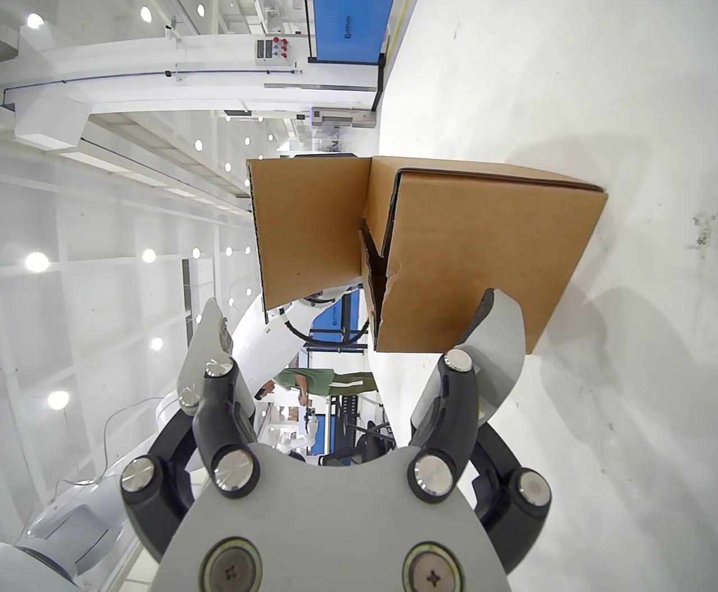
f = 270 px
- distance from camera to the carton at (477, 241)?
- 3.9 inches
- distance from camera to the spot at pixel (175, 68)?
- 100.9 inches
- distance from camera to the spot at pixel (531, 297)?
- 4.6 inches
